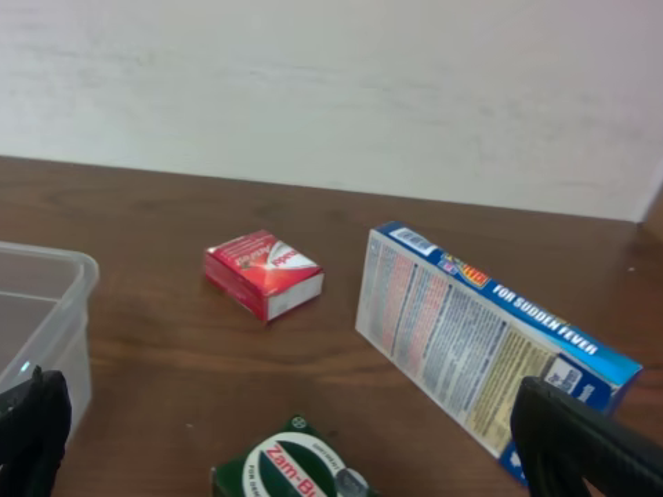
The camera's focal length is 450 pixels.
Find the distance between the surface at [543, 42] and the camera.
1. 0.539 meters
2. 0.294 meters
1
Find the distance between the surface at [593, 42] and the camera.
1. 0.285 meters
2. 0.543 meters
2
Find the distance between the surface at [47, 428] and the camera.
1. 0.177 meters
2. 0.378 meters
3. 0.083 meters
3
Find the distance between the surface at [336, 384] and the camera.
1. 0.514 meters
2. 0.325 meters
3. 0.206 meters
2
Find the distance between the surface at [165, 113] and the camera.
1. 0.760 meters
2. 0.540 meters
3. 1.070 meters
2
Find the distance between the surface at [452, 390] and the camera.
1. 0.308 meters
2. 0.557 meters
1
